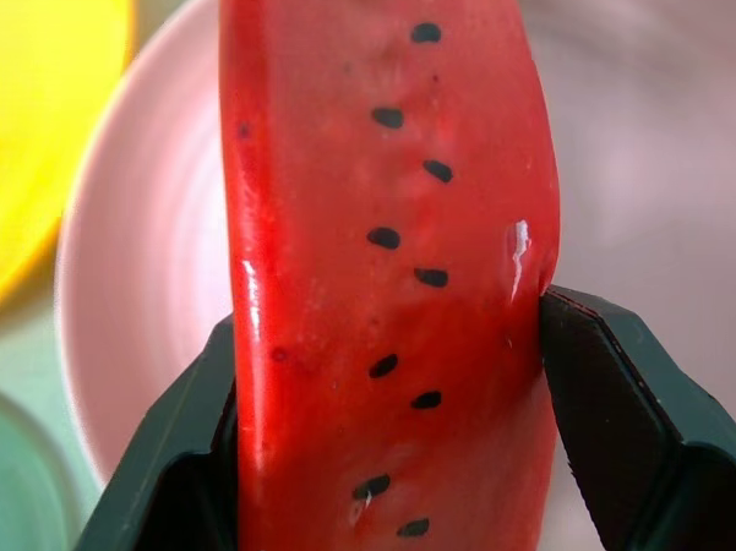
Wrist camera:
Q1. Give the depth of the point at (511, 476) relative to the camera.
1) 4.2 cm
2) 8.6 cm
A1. 2

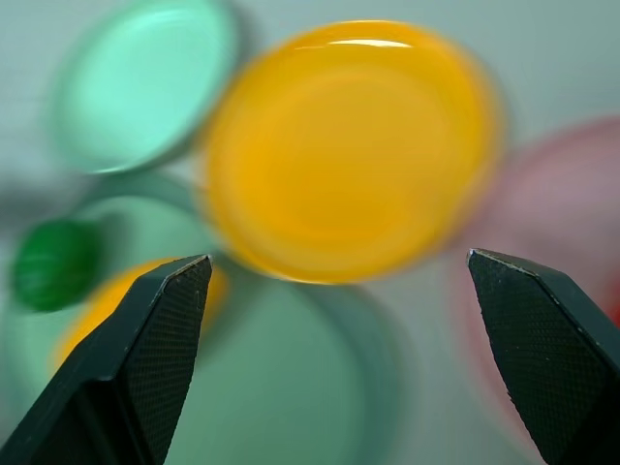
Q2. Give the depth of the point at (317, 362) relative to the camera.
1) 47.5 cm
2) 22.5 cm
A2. 2

